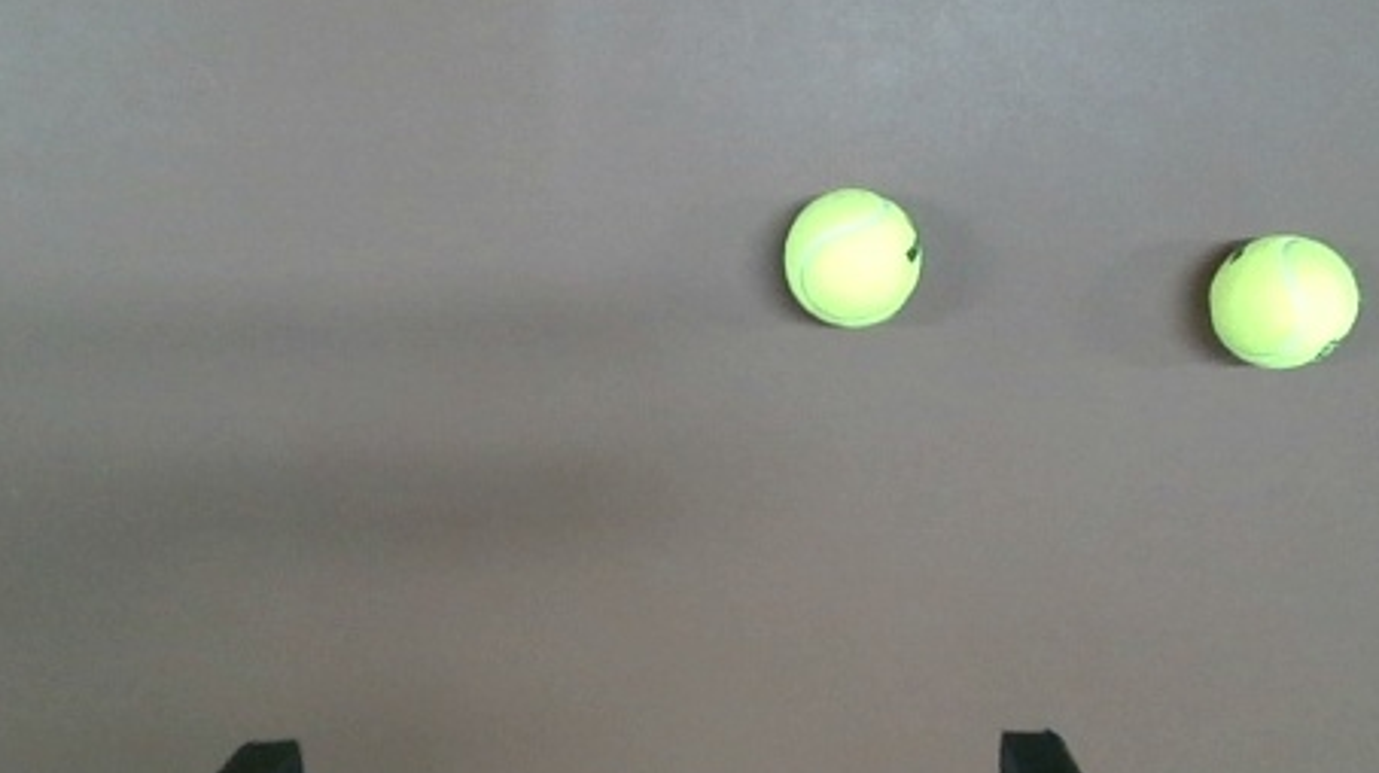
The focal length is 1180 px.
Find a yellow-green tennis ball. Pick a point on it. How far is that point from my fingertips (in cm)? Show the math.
Where the fingertips would meet: pixel (654, 756), depth ≈ 16.4 cm
Yellow-green tennis ball: pixel (850, 244), depth ≈ 55.6 cm
Forward = object depth − fingertip depth = 55.6 − 16.4 = 39.2 cm
Right of the fingertips ≈ 6.7 cm
Down from the fingertips ≈ -9.9 cm
Distance = √(forward² + right² + down²) = √(39.2² + 6.7² + (-9.9)²) = 41.0 cm
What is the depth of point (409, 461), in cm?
63.1
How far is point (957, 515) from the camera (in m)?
0.64
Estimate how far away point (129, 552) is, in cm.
64.0
